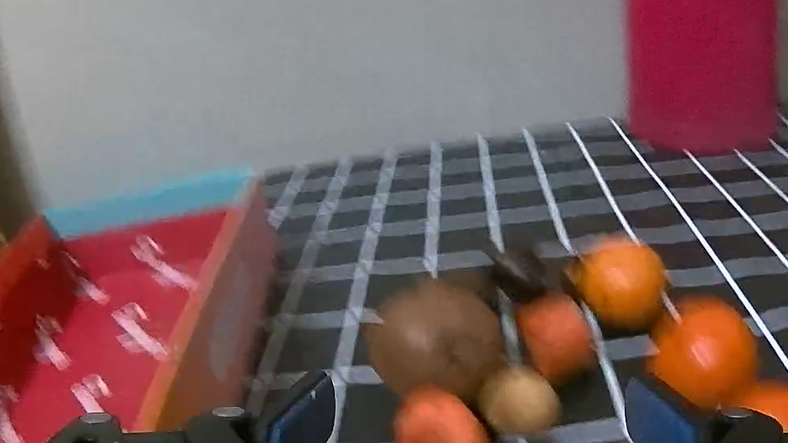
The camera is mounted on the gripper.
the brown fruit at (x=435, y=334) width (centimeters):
4.7
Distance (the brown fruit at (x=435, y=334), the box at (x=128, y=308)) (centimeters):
23.0
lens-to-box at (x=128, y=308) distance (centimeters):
31.9
